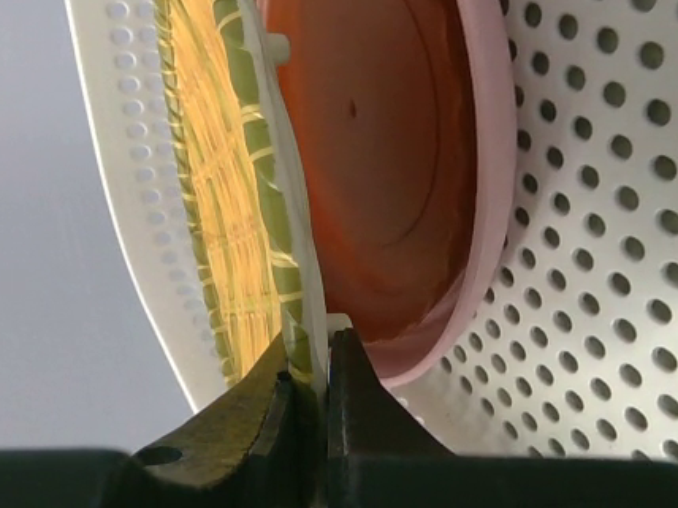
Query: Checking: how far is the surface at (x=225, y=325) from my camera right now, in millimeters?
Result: It's about 246 millimeters away.
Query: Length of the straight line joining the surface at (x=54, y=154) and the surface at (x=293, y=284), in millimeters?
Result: About 427 millimeters, straight-line.
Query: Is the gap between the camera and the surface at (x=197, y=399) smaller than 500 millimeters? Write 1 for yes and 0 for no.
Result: 1
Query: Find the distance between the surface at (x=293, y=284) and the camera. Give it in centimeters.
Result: It's roughly 10.8 centimeters from the lens.
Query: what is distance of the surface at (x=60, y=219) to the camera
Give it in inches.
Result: Around 19.9 inches.
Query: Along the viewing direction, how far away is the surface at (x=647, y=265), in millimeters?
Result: Depth: 147 millimeters.
